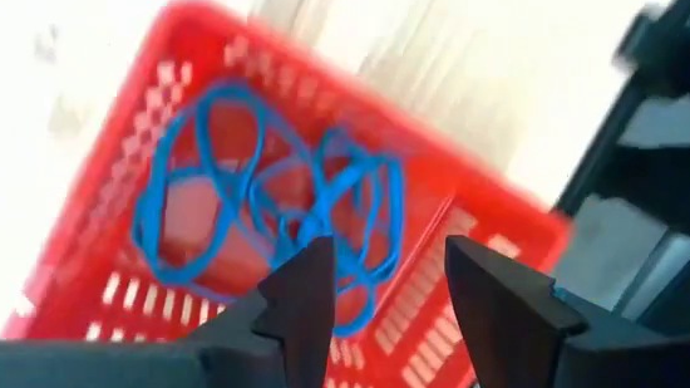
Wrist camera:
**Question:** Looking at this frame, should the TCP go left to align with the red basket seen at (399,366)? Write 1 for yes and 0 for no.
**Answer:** 0

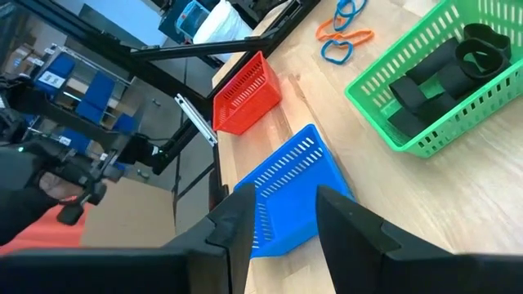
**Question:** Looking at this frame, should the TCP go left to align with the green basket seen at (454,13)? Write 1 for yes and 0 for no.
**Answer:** 0

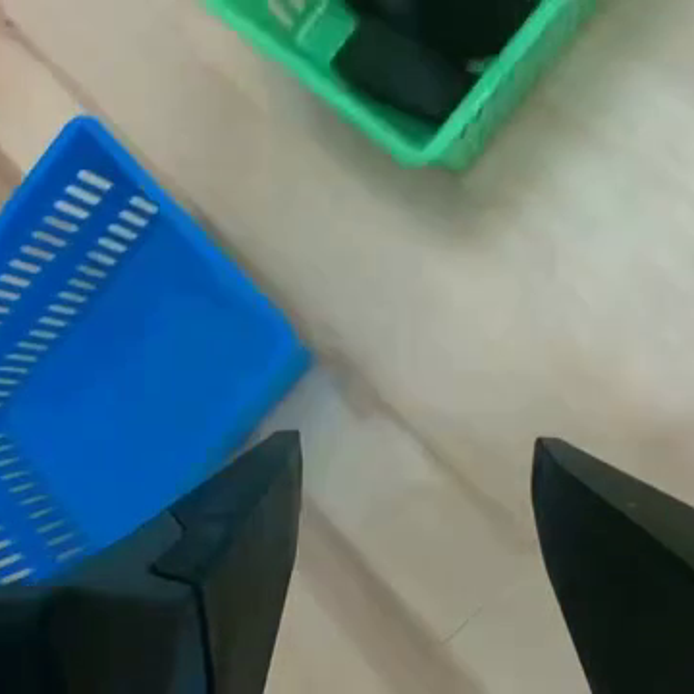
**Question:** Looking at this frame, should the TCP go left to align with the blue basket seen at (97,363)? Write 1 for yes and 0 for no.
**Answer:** 1

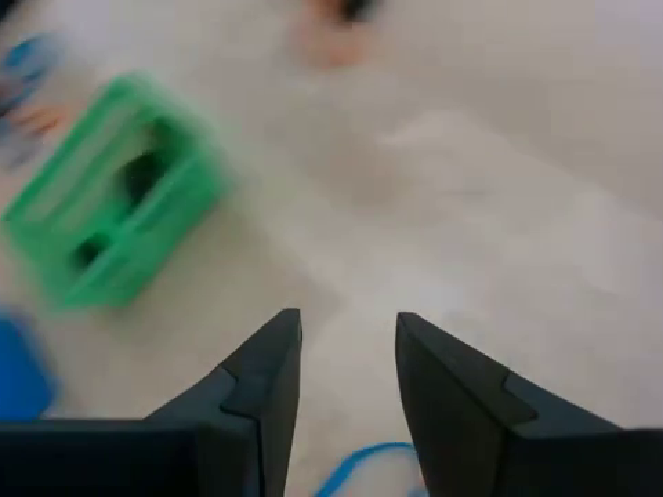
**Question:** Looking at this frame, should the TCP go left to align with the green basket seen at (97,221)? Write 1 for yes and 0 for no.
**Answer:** 1

